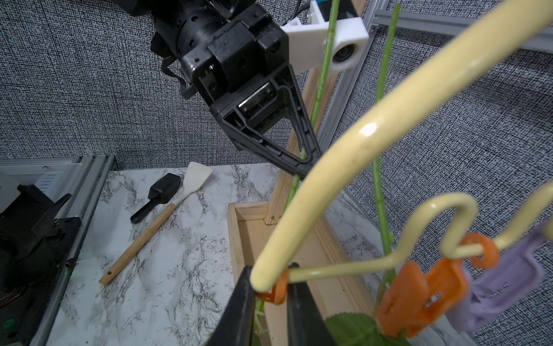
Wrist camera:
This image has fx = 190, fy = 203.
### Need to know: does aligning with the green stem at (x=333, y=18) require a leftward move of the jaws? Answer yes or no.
no

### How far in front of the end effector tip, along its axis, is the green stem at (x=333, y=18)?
Approximately 0.114 m.

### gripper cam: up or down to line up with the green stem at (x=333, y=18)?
Up, as the camera sees it.

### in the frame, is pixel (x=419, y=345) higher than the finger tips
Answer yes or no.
No.

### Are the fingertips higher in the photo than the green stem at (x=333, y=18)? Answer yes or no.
No.

